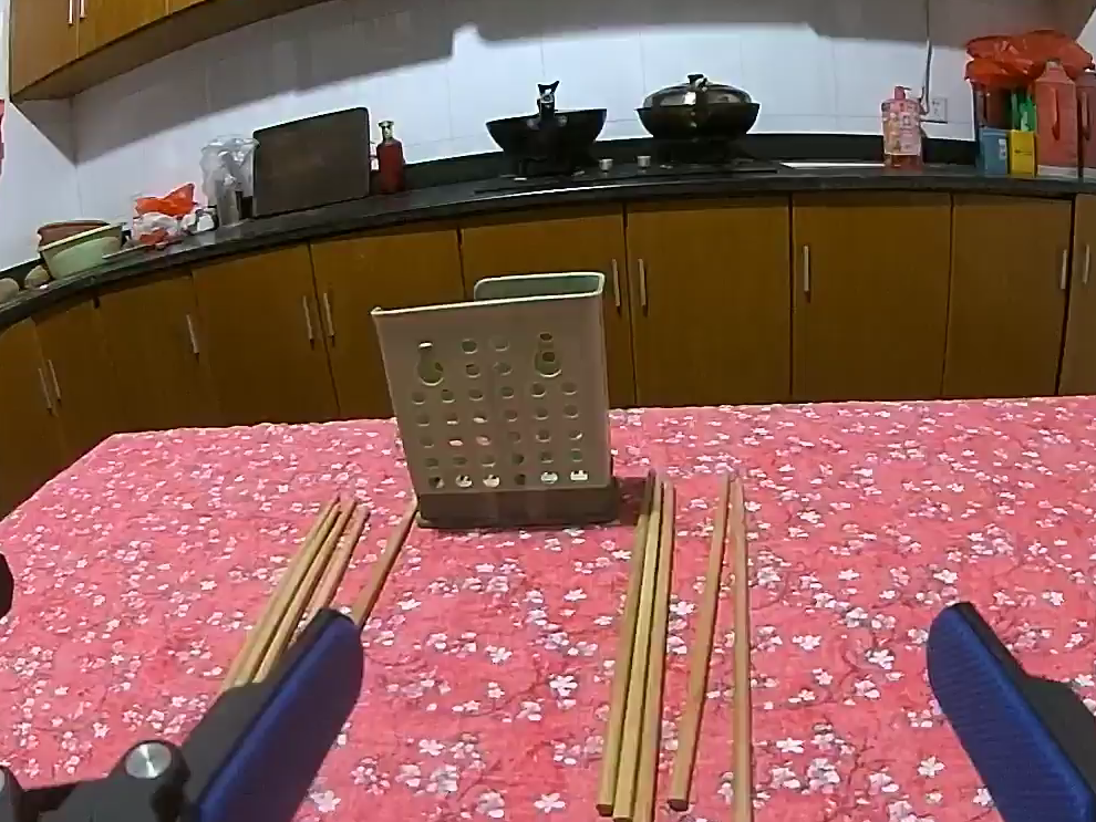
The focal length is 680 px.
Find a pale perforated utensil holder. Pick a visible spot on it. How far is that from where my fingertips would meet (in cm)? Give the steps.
Where the fingertips would meet: at (654, 613), depth: about 12.9 cm
Pale perforated utensil holder: at (499, 381), depth: about 38.2 cm
Forward = object depth - fingertip depth = 38.2 - 12.9 = 25.3 cm
Right of the fingertips: about -8.6 cm
Down from the fingertips: about -6.2 cm
Straight-line distance = sqrt(forward^2 + right^2 + down^2) = sqrt(25.3^2 + (-8.6)^2 + (-6.2)^2) = 27.4 cm
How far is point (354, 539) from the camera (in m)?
0.402
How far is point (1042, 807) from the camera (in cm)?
6.6
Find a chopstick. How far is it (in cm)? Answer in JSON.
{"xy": [721, 510], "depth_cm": 41.9}
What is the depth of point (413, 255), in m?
1.473
